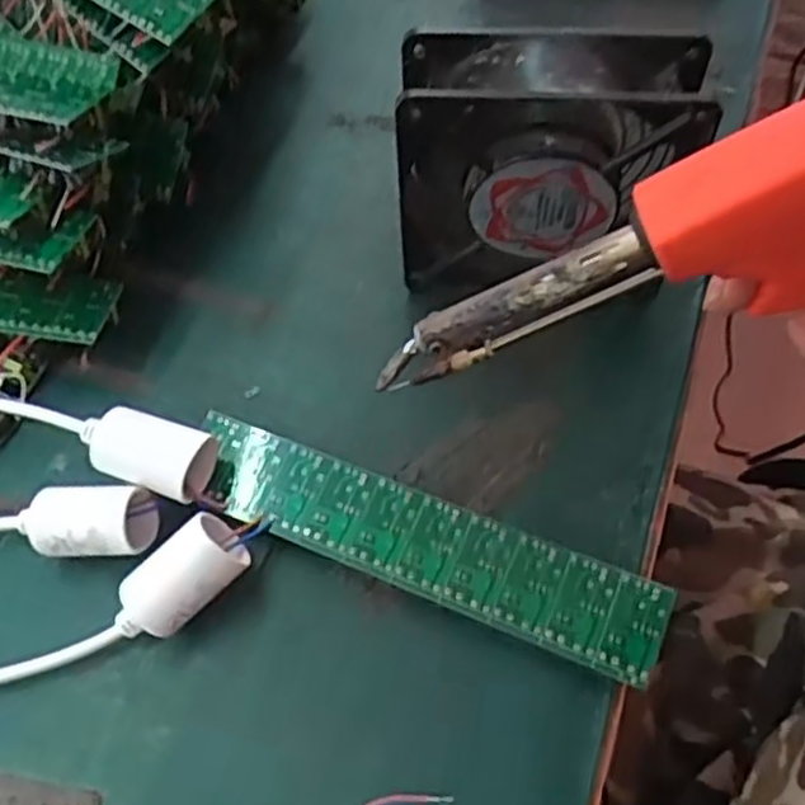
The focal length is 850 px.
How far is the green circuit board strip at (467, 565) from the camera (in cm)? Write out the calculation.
Edges: (216, 464), (662, 643)
True span ~ 19.2 cm
Apparent span = sqrt((662 - 216)**2 + (643 - 464)**2) = 481 px
Depth = focal length * true span / apparent span = 850 * 19.2 / 481 = 33.9 cm
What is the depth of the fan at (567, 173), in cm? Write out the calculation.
Edges: (394, 120), (721, 120)
True span ~ 14.2 cm
Apparent span = 721 - 394 = 327 px
Depth = focal length * true span / apparent span = 850 * 14.2 / 327 = 36.9 cm
